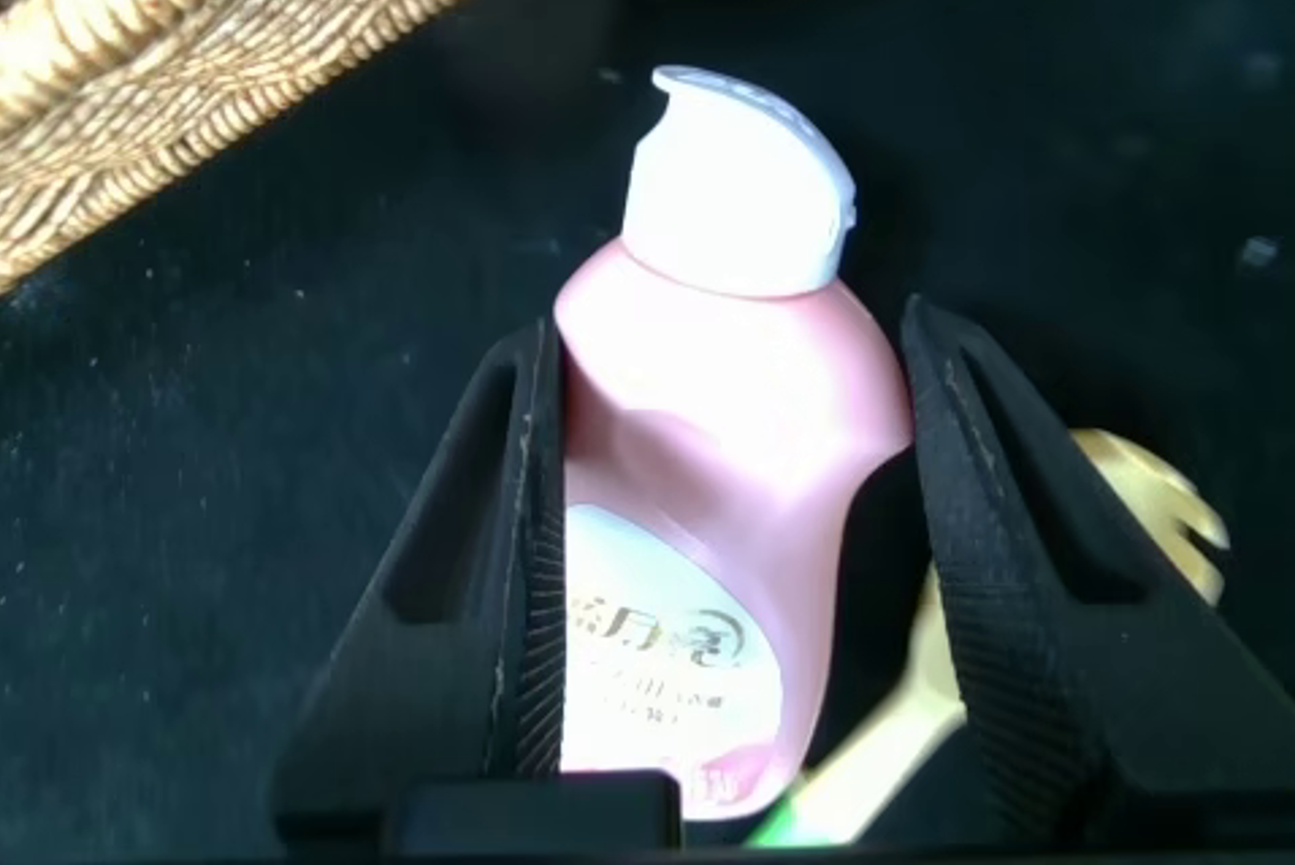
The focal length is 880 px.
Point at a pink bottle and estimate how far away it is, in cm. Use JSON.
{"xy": [740, 416], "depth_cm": 11.1}
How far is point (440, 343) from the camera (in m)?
0.16
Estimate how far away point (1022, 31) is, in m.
0.13
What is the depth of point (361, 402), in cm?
16.8
